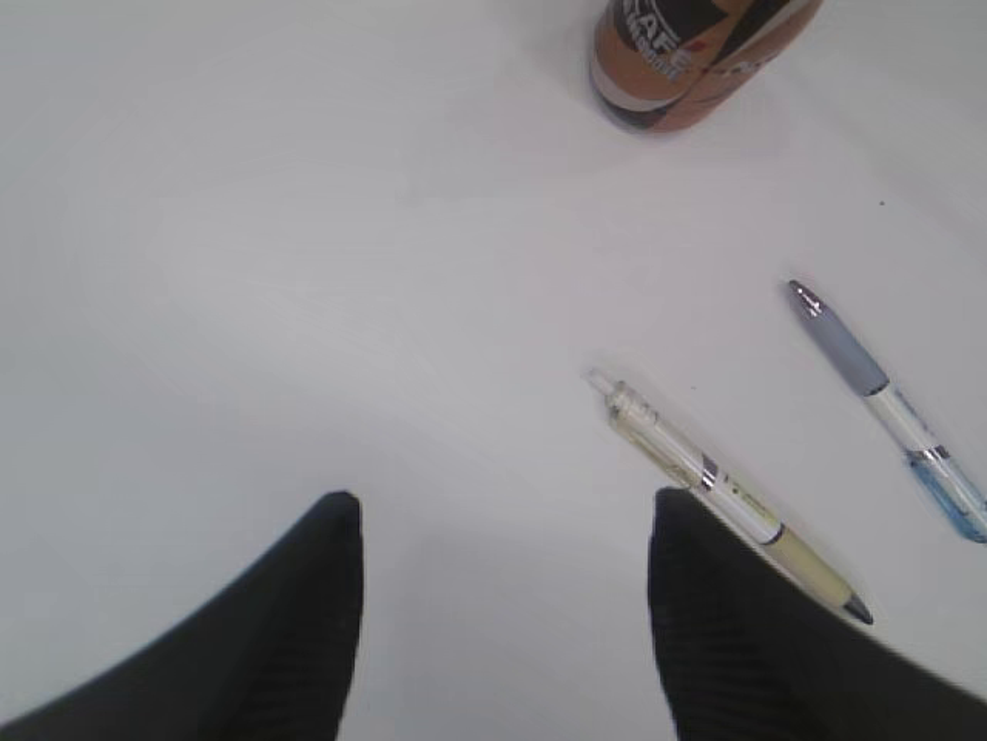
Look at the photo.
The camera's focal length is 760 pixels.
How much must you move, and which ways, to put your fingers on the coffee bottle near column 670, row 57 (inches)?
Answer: right 2.1 in, up 2.8 in, forward 6.6 in
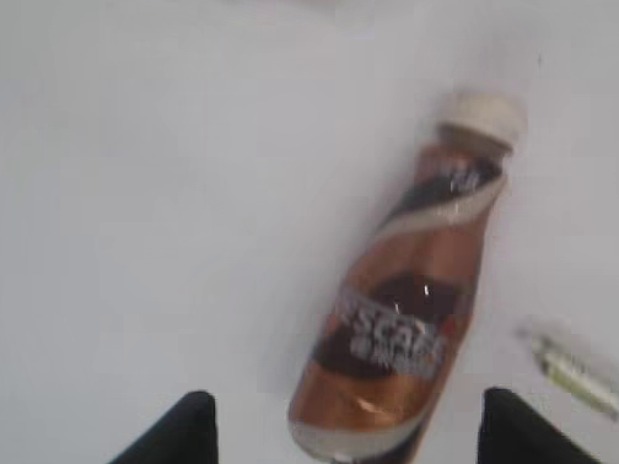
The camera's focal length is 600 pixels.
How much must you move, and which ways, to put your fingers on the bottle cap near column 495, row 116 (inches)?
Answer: right 2.3 in, up 1.8 in, forward 5.6 in
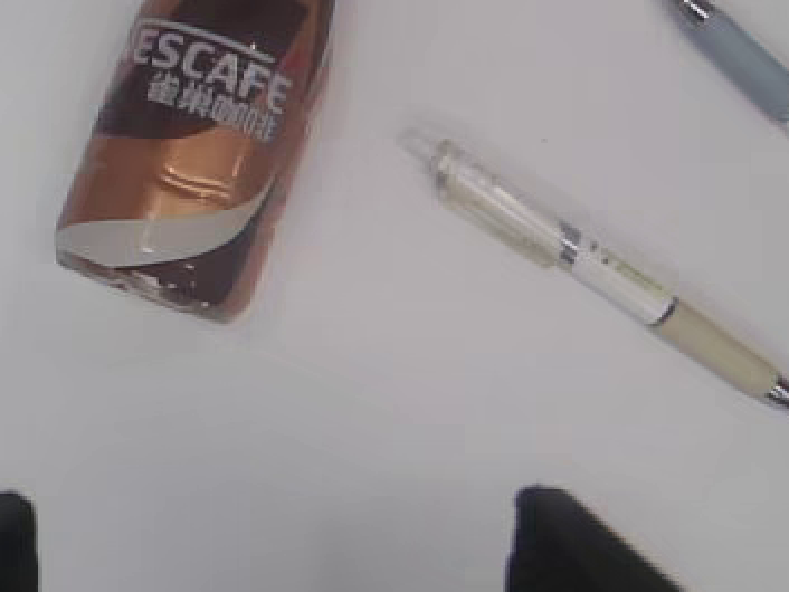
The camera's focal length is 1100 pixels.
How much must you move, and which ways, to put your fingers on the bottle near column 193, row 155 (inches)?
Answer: left 0.7 in, up 0.0 in, forward 7.0 in
